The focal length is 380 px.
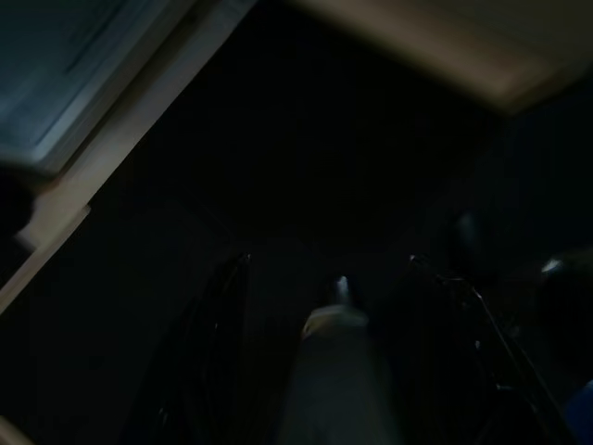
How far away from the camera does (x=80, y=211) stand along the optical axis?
2.097ft

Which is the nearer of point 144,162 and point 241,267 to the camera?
point 241,267

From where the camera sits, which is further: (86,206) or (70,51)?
(86,206)

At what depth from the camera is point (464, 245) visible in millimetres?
583

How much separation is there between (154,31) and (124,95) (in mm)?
120

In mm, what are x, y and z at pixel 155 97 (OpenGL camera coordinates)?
(-243, 212, -640)

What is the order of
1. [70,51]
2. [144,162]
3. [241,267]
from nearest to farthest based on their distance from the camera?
1. [241,267]
2. [70,51]
3. [144,162]

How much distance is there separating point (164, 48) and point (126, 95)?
0.338ft

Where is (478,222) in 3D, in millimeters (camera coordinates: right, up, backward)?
(280, 1, -586)

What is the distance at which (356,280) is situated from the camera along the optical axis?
1.935ft

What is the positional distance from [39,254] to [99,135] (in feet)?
0.74

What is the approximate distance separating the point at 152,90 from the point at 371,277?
47.9 cm

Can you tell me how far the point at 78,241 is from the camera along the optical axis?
637mm

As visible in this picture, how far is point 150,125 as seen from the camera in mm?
638

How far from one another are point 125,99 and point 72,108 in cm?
9.2

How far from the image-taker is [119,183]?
2.089 feet

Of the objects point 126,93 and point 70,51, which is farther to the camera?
point 126,93

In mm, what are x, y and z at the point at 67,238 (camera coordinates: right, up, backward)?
(-393, -28, -639)

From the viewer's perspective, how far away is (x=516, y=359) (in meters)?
0.07

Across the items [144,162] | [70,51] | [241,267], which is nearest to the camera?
[241,267]

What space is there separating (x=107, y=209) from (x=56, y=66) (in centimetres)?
22.7

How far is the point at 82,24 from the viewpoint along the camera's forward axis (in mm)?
501

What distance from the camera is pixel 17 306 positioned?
0.64 meters
